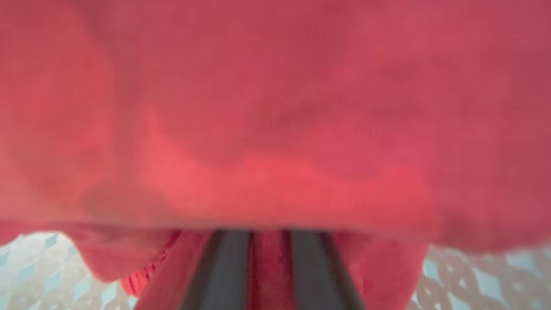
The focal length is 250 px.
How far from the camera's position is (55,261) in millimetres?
113

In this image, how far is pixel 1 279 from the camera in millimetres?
99

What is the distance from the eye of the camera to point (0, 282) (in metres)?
0.098

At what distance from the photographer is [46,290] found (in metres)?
0.102
